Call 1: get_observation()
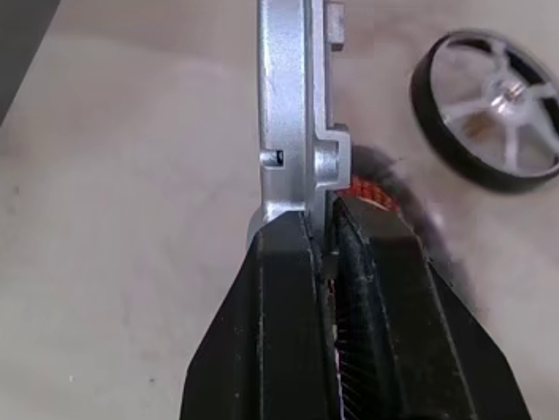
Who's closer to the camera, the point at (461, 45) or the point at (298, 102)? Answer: The point at (298, 102).
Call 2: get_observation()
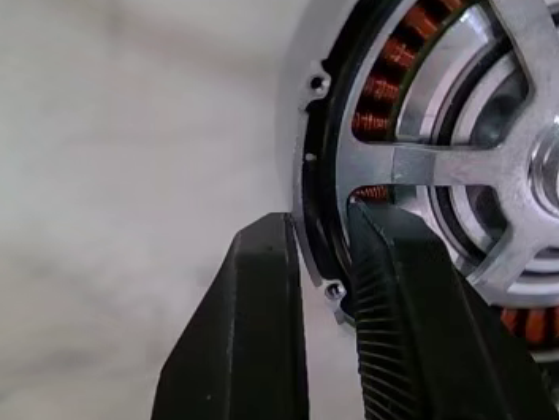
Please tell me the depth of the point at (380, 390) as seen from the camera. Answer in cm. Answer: 7.1 cm.
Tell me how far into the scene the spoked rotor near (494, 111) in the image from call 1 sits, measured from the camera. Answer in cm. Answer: 29.5 cm.
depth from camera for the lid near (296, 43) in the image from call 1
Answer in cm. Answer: 10.4 cm.
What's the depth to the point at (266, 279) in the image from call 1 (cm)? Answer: 7.3 cm.
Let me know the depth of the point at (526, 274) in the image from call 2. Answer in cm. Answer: 12.9 cm.
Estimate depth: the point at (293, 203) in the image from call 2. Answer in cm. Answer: 12.4 cm.
